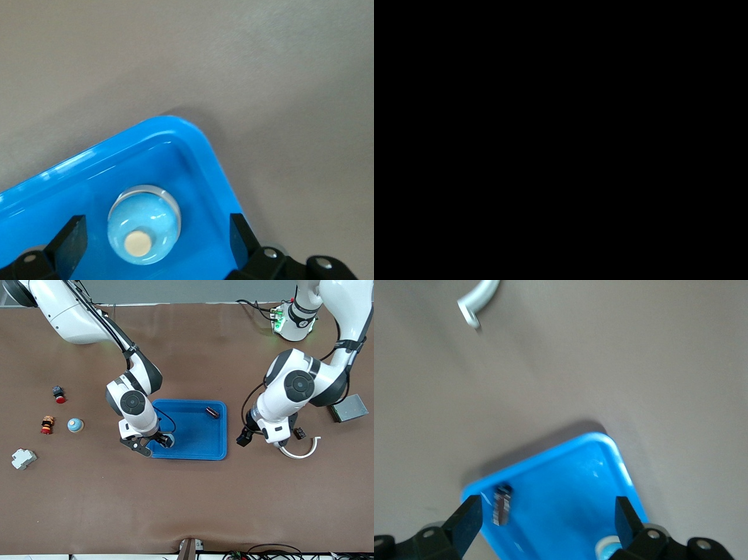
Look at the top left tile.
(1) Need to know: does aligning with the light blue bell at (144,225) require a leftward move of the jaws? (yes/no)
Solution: Yes.
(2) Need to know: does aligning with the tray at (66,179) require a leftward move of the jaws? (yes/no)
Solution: Yes.
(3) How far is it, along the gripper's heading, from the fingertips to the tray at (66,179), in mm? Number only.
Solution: 34
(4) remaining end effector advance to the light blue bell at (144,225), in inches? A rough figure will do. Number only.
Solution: 1
